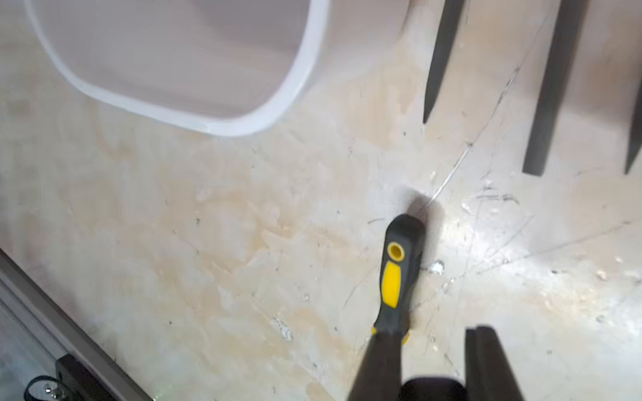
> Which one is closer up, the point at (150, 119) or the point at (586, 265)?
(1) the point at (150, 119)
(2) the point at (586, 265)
2
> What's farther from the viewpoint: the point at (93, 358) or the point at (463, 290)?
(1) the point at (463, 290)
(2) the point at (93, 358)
2
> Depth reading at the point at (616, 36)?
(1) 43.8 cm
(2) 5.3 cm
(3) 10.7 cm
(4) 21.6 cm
3
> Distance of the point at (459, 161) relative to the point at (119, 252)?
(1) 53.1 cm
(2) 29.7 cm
2
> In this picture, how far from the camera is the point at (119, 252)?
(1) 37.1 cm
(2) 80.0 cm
1
